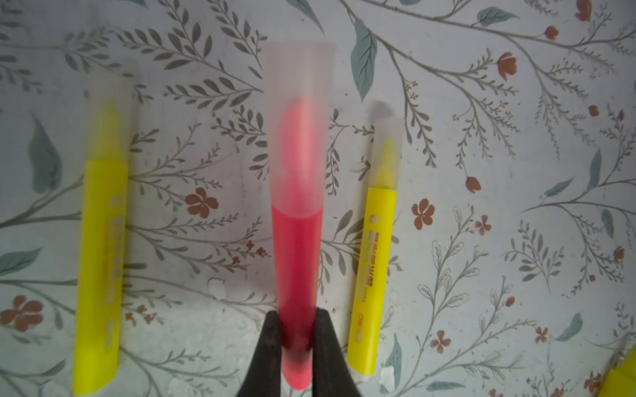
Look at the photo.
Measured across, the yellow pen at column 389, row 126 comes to 15 mm.
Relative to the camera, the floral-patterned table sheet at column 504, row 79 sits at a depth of 142 mm.
